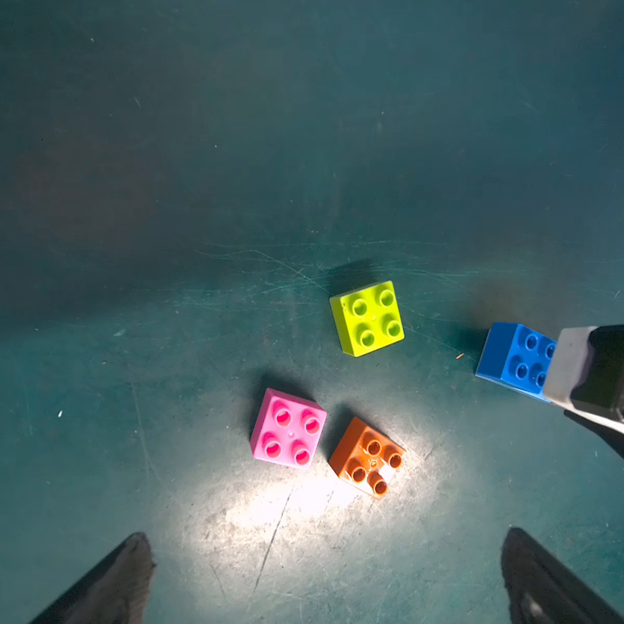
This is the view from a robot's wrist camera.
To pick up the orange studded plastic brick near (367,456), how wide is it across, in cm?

I'd estimate 3.7 cm.

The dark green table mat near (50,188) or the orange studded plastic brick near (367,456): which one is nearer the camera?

Going with the dark green table mat.

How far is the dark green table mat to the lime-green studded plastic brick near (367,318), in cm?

The distance is about 15.7 cm.

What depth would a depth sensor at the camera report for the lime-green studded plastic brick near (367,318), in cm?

Maybe 18.6 cm.

